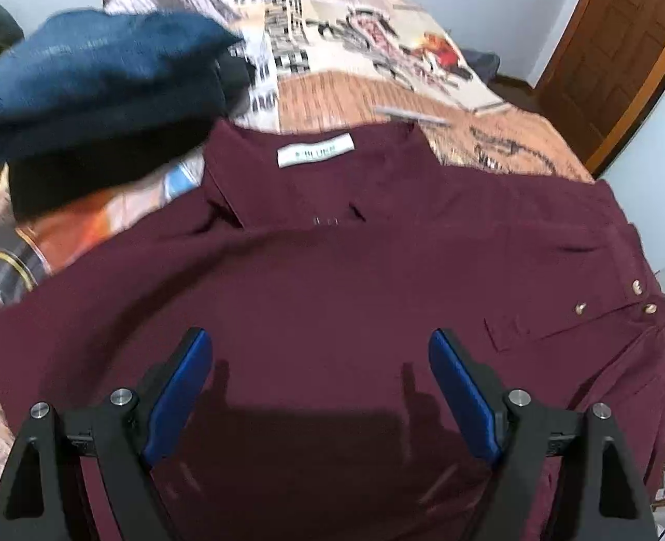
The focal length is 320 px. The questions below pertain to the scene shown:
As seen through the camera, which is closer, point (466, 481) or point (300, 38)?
point (466, 481)

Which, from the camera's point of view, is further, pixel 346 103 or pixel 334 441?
pixel 346 103

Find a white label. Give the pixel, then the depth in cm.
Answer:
(315, 150), 24.9 cm

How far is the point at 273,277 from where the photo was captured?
0.18 metres

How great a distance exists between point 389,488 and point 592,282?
0.21 metres

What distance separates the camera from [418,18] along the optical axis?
544 mm

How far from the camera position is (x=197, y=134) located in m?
0.25

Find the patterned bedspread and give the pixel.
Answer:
[371, 49]

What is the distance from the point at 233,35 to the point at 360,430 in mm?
261

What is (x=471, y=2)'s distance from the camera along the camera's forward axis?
1102mm

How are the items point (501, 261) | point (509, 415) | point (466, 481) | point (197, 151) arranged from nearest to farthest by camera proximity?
point (509, 415)
point (466, 481)
point (501, 261)
point (197, 151)

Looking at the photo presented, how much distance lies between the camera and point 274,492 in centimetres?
11.5

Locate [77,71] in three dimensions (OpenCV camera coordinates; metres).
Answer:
(-0.170, -0.130, 0.129)

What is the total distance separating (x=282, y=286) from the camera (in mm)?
182

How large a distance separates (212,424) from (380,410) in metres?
0.08

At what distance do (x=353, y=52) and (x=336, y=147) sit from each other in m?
0.22

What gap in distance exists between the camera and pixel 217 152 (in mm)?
188

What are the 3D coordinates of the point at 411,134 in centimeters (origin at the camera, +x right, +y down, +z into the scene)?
(6.8, -11.5, 24.9)

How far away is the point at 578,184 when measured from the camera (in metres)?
0.26

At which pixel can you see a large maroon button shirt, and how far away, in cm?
(346, 276), 18.9 cm
